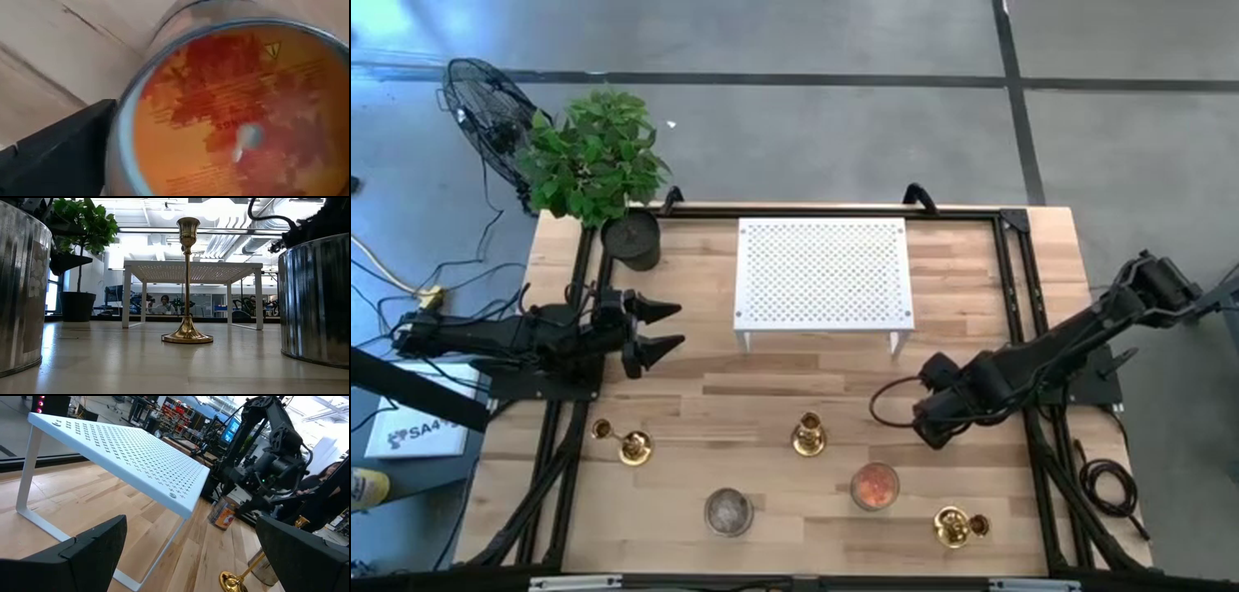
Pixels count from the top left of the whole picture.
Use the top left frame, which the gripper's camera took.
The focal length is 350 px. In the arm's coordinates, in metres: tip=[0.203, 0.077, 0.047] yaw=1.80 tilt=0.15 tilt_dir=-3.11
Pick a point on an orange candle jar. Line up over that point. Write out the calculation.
Orange candle jar: at (244, 126)
Spot straight below the gripper: (254, 111)
Gap right in the picture ≈ -0.005 m
Gap up in the picture ≈ -0.002 m
Picture right, in the arm's axes = (cos(yaw), sin(yaw)) = (cos(1.80), sin(1.80)) = (-0.227, 0.974)
Picture up, in the arm's axes = (-sin(yaw), cos(yaw)) = (-0.974, -0.227)
Move = gap right * picture right + gap up * picture up = -0.005 * (-0.227, 0.974) + (-0.002) * (-0.974, -0.227) = (0.003, -0.004) m
New position = tip + move = (0.203, 0.077) + (0.003, -0.004) = (0.206, 0.073) m
Length of the move = sqrt(0.003^2 + (-0.004)^2) = 0.005 m
Lined up to begin with (within 0.02 m)? 0.005 < 0.02, so yes
